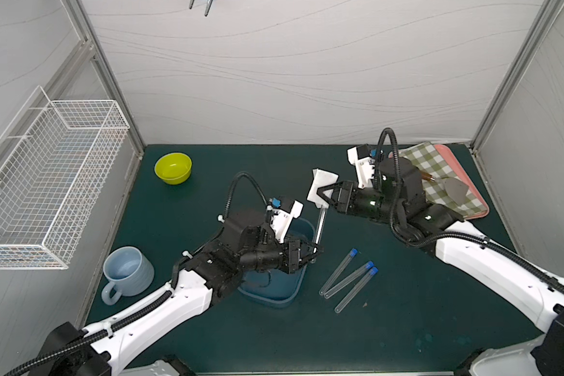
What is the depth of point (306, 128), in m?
1.198
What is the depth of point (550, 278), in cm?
46.9
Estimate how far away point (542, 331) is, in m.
0.458
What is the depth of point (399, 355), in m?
0.814
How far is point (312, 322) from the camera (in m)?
0.865
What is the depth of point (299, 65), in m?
1.047
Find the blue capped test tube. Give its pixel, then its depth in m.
(354, 253), 0.968 m
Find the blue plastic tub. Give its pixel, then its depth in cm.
(273, 289), 90.2 cm
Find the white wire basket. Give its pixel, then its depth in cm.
(20, 209), 68.0 cm
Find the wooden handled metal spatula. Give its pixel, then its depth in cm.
(458, 188), 110.4 cm
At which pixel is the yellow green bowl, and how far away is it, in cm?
(173, 168), 113.9 cm
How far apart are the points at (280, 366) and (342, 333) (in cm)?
16.3
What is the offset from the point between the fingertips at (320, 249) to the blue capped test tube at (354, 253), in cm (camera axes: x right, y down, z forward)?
10.7, 5.2, 21.3
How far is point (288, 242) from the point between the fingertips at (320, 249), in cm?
11.2
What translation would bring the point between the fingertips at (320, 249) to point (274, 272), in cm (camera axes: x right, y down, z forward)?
-9.4, 3.3, -6.0
